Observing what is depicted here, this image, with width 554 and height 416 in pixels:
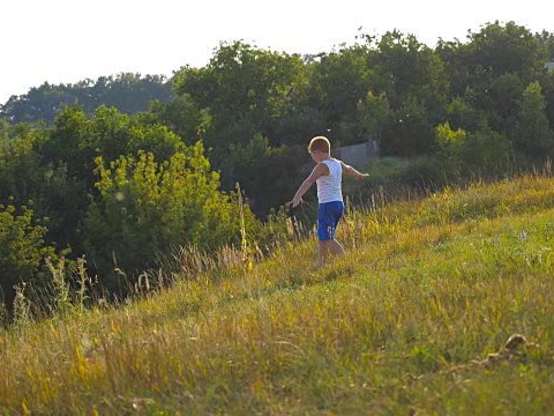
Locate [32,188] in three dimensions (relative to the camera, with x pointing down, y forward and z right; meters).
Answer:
(-0.74, 30.21, -9.52)

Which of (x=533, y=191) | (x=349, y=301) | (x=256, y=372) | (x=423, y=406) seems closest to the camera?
(x=423, y=406)

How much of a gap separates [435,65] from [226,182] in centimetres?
1642

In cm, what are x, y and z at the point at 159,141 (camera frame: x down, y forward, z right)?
(-294, 3422, -519)

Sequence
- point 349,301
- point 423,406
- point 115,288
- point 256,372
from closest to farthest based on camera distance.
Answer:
1. point 423,406
2. point 256,372
3. point 349,301
4. point 115,288

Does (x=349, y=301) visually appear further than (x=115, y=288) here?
No

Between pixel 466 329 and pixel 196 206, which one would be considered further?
pixel 196 206

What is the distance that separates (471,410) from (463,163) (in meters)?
32.3

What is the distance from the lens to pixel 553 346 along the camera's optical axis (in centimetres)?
408

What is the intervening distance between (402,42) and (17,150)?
25998 millimetres

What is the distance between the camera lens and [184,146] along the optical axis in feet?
113

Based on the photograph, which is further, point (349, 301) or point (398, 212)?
point (398, 212)

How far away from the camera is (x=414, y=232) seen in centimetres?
1036

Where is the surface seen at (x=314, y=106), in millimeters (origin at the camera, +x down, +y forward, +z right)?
(-6103, 46531, 2268)

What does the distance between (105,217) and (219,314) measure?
2107 cm

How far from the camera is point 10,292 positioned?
77.0 feet

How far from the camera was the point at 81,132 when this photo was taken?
3440 cm

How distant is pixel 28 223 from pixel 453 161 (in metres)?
19.1

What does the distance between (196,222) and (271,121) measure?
21.4 m

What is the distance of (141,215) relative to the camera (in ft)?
79.3

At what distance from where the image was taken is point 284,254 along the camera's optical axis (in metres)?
11.0

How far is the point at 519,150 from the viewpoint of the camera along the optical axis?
137 feet

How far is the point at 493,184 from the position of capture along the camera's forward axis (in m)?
15.6
